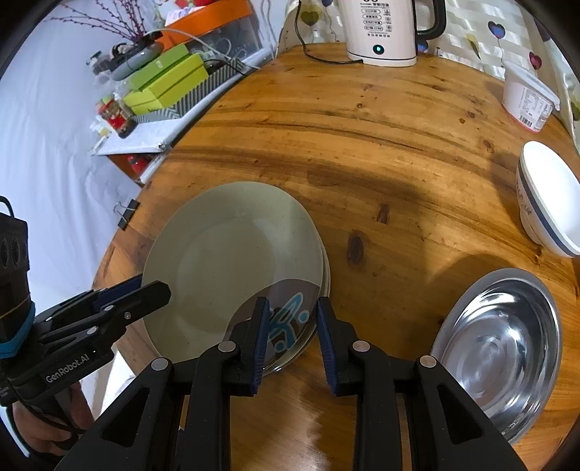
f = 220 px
How far does the spot at pixel <265, 134> lie from the point of view of this shot (inches)? Tell me briefly. -> The spot at pixel <265, 134> sits about 10.1 inches away.
Depth reading at the spot at pixel <303, 383> (inches)? Tell me briefly. -> It's about 5.4 inches away.
Judge whether the spot at pixel <396, 263> lies more than 10 inches away from the camera. -> No.
Tell me how much more distant the spot at pixel <124, 111> is than the spot at pixel <366, 324>. In inches, please. Tell me briefly. -> By about 11.8 inches.
I'd like to know the distance between the spot at pixel <303, 383> and the spot at pixel <127, 394>. In inches, please. Tell me briefly. -> About 4.8 inches apart.
